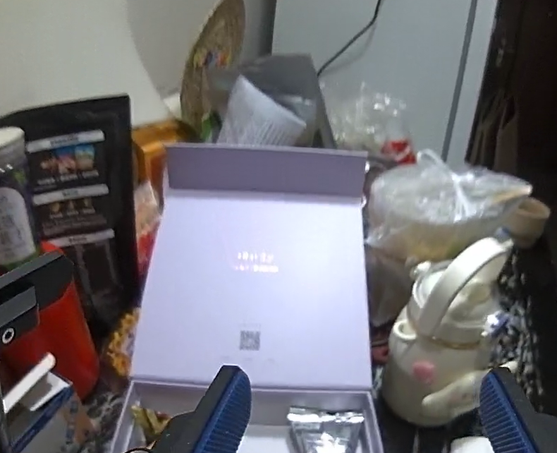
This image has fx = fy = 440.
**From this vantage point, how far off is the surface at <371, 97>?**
72 cm

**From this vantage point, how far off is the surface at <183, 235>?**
46 cm

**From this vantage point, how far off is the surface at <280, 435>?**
38 cm

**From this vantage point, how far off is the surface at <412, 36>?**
87 cm

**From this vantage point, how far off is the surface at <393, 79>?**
94 cm

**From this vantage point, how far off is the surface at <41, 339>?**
35 cm

